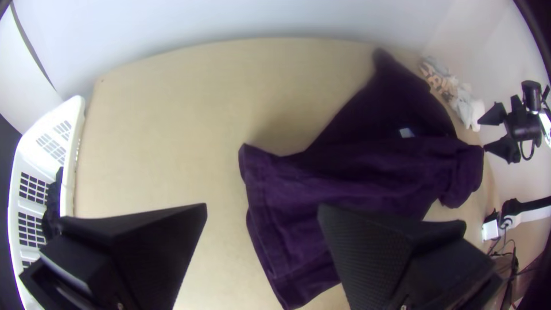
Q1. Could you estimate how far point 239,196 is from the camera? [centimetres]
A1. 25.9

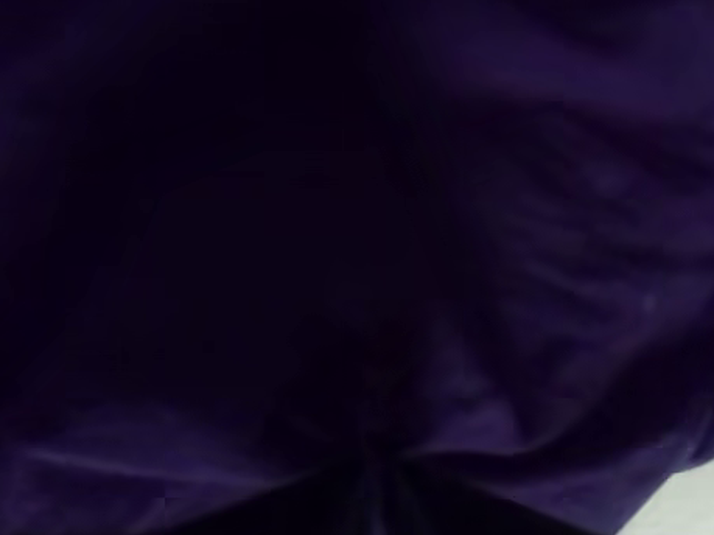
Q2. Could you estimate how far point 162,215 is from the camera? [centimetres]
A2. 10.1

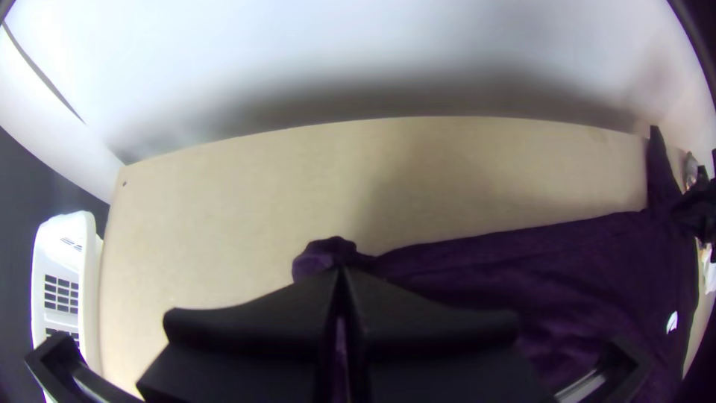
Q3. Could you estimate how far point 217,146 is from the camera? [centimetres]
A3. 21.9

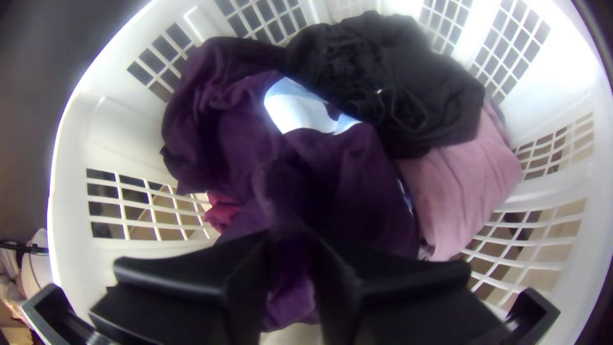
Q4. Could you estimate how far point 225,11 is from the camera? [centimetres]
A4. 20.0

